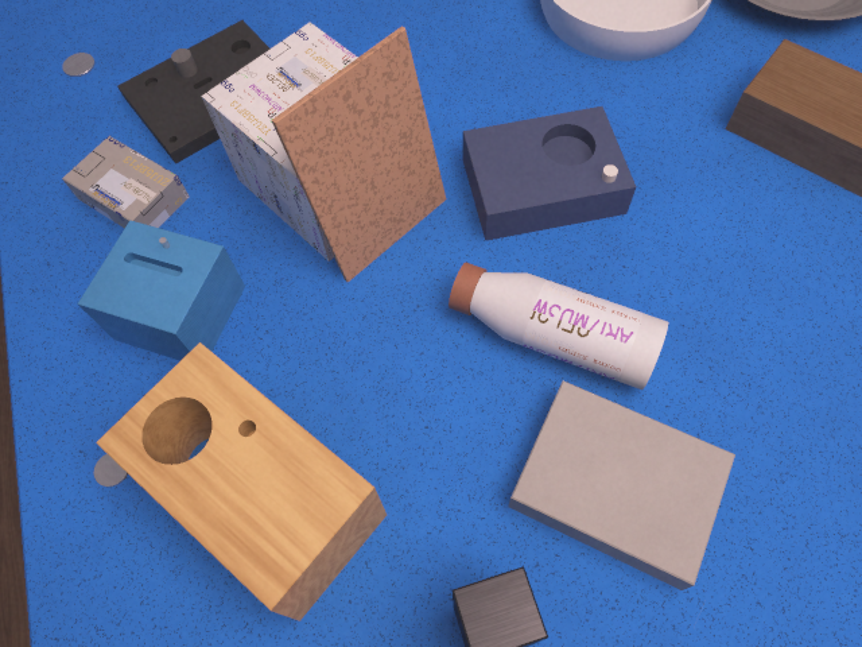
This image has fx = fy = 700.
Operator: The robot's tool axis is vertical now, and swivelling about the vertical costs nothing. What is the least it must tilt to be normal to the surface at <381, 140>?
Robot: about 78 deg
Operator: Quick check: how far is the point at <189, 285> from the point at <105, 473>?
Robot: about 11.9 centimeters
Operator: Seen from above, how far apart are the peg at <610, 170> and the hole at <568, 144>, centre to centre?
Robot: about 3.6 centimeters
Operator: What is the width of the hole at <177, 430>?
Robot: about 3.5 centimeters
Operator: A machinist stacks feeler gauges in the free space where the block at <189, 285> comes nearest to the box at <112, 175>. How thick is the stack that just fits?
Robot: about 2.0 centimeters
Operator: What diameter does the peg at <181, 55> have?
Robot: about 1.5 centimeters
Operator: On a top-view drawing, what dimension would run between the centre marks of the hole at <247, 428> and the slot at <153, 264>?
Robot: about 12.9 centimeters
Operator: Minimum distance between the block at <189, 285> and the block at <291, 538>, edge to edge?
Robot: about 2.4 centimeters
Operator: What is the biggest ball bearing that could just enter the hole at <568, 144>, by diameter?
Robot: about 3.5 centimeters
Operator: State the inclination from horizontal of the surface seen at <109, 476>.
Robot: about 0 deg
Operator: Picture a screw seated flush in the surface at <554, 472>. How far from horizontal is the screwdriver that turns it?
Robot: about 90 deg
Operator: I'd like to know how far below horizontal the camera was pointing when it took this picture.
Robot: about 63 deg
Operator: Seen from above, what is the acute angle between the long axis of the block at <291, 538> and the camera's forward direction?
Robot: about 47 deg
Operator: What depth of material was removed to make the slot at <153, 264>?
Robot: about 0.8 centimeters
